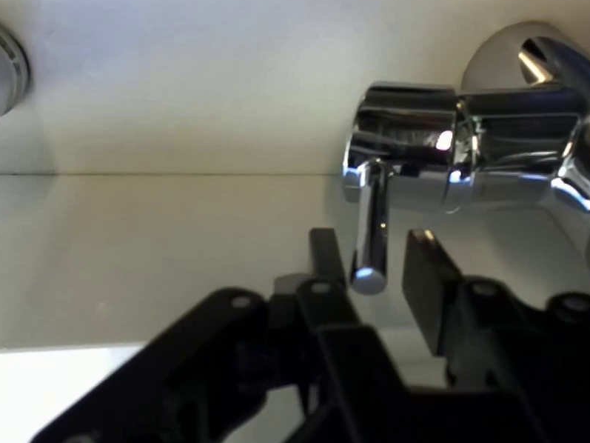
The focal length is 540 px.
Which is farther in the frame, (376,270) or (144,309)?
(144,309)

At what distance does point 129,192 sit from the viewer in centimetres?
24.7

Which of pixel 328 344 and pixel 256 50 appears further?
pixel 256 50

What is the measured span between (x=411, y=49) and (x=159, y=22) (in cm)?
10.9

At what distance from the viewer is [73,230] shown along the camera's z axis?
0.742 ft

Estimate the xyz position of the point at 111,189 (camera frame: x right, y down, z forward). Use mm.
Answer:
(-85, -15, 247)

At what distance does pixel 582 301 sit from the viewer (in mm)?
124

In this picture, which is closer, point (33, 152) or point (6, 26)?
point (6, 26)

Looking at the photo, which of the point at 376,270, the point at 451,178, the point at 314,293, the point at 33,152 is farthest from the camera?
the point at 33,152

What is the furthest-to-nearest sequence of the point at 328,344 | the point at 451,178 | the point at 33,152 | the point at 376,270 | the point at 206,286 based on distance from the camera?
the point at 33,152 → the point at 206,286 → the point at 451,178 → the point at 376,270 → the point at 328,344

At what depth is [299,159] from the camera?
26.7cm

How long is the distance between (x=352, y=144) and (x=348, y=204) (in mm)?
70

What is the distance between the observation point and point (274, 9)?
217 mm

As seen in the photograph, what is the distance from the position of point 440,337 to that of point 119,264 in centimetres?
13.3

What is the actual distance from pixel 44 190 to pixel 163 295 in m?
0.08

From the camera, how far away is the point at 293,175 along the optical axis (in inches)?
10.72

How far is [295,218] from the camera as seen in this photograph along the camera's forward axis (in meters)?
0.25

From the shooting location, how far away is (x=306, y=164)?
270mm

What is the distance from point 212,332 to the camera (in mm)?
109

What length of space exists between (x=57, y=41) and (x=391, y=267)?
0.543 ft

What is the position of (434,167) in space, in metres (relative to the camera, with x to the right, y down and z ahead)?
(0.049, -0.019, 0.193)

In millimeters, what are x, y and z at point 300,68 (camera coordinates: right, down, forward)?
(2, -67, 236)

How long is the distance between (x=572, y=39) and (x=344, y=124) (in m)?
0.11
